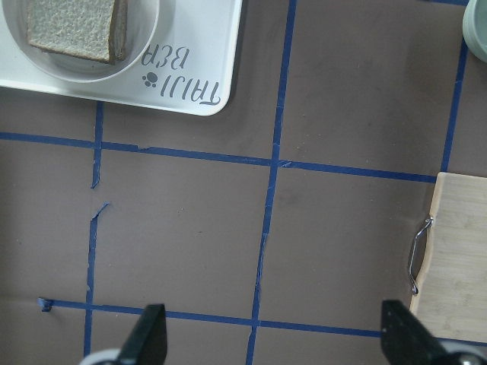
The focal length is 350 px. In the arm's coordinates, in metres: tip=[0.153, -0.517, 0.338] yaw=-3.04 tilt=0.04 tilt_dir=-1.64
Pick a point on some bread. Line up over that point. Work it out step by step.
Bread: pixel (87, 30)
Spot straight below the gripper: (253, 206)
Gap right in the image: about -0.197 m
Gap up in the image: about 0.228 m
Image right, in the arm's axes = (cos(yaw), sin(yaw)) = (cos(-3.04), sin(-3.04)) = (-0.995, -0.101)
Image up, in the arm's axes = (-sin(yaw), cos(yaw)) = (0.101, -0.995)
Move = gap right * image right + gap up * image up = -0.197 * (-0.995, -0.101) + 0.228 * (0.101, -0.995) = (0.219, -0.207) m
New position = tip + move = (0.153, -0.517) + (0.219, -0.207) = (0.372, -0.724) m
Length of the move = sqrt(0.219^2 + (-0.207)^2) = 0.301 m
Lined up before moving (within 0.02 m)? 0.301 >= 0.02, so no
